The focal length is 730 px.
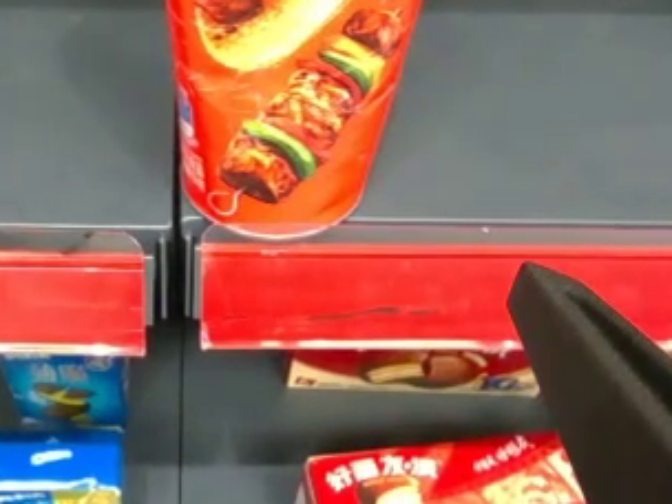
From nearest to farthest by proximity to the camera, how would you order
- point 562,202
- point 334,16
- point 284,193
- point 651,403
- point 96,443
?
point 651,403
point 334,16
point 284,193
point 562,202
point 96,443

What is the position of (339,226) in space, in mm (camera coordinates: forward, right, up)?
(251, 0, 8)

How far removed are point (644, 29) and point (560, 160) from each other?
0.103 meters

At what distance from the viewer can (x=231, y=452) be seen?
0.609m

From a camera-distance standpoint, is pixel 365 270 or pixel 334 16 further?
pixel 365 270

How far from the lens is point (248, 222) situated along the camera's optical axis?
0.243m

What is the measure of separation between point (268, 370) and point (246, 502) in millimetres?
128

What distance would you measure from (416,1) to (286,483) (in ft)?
1.559

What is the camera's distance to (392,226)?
0.254m

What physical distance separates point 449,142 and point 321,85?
92 millimetres

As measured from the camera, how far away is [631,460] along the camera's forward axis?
99mm

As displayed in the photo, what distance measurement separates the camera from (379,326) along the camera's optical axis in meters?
0.267

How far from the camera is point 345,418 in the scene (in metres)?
0.647

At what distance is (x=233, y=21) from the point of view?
196 millimetres

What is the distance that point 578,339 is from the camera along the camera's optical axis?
113 millimetres

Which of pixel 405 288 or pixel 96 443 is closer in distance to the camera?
pixel 405 288

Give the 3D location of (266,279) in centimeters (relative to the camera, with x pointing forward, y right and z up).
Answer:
(25.2, -2.5, -1.0)

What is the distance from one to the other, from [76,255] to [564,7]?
0.252 meters

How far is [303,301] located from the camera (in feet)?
0.848

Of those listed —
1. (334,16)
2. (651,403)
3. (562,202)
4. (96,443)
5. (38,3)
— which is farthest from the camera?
(96,443)

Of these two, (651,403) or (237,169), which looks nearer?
(651,403)

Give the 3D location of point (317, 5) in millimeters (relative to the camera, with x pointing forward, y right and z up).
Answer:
(197, -6, 65)

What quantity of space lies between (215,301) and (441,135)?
11.0 cm
